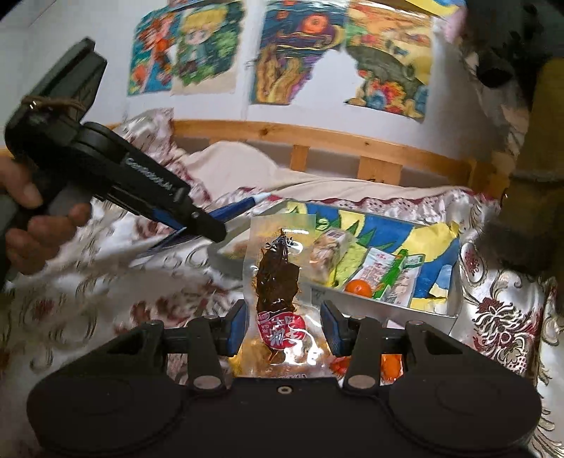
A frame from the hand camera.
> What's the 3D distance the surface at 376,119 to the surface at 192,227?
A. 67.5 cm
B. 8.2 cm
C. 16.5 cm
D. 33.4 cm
A.
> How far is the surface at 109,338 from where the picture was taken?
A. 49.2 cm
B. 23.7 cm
B.
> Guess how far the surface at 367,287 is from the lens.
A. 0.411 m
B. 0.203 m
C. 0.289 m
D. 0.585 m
C.
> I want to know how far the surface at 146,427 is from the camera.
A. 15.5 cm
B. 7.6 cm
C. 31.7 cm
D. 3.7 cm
D.
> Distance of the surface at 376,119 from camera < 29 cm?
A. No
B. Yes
A.
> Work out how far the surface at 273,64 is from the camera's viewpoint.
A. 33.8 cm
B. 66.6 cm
B.
